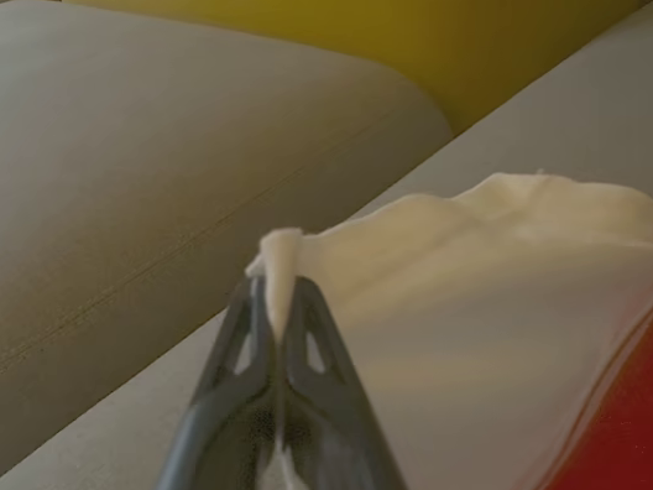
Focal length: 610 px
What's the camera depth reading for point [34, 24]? Roughly 98.7 cm.
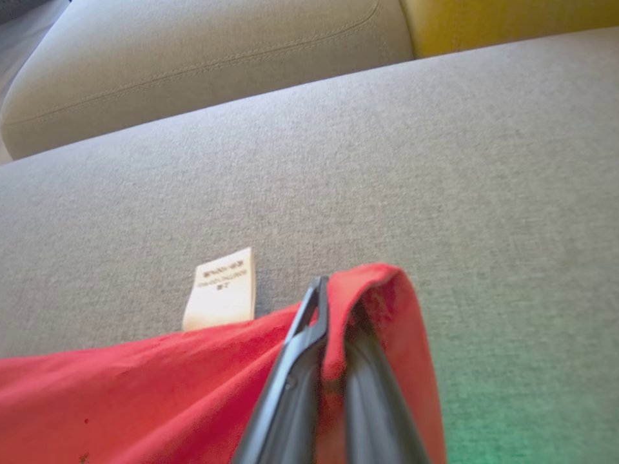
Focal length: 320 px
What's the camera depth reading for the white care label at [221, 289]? Roughly 13.4 cm.
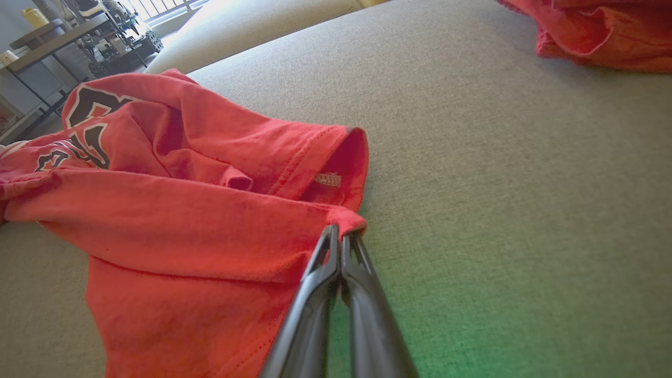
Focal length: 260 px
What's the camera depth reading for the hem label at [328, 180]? Roughly 13.7 cm.
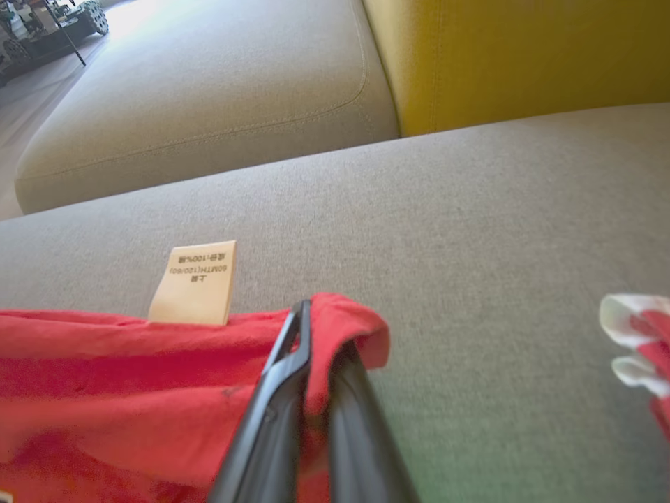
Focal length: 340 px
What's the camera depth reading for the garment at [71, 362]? Roughly 13.1 cm.
